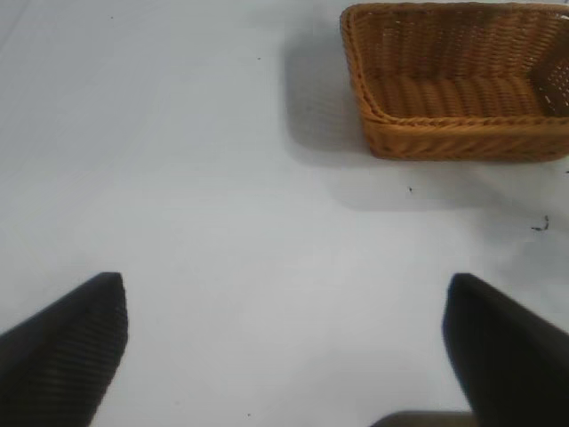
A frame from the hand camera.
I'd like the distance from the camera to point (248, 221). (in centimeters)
38.9 centimeters
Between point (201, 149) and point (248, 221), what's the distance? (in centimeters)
9.3 centimeters
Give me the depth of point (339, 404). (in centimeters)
30.9 centimeters
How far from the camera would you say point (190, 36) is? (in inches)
20.7 inches
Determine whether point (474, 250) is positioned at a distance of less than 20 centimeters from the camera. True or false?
false
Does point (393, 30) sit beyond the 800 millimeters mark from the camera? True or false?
false
